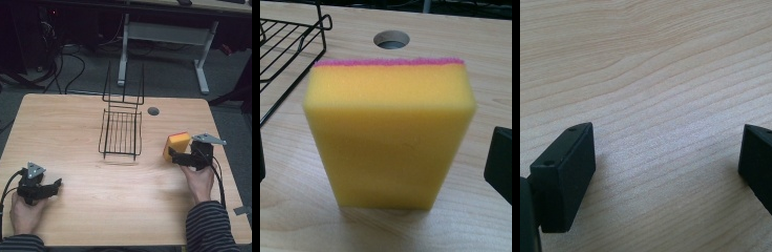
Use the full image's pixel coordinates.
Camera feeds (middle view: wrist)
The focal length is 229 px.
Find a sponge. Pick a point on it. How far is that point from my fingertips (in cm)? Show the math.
Where the fingertips would meet: at (373, 139), depth ~ 11.2 cm
Sponge: at (390, 130), depth ~ 9.9 cm
Ahead = object depth - fingertip depth = 9.9 - 11.2 = -1.3 cm
Right of the fingertips ~ 0.7 cm
Down from the fingertips ~ -0.4 cm
Straight-line distance = sqrt(ahead**2 + right**2 + down**2) = sqrt((-1.3)**2 + 0.7**2 + (-0.4)**2) = 1.5 cm
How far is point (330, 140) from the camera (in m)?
0.11
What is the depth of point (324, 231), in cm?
16.5
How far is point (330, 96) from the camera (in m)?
0.10
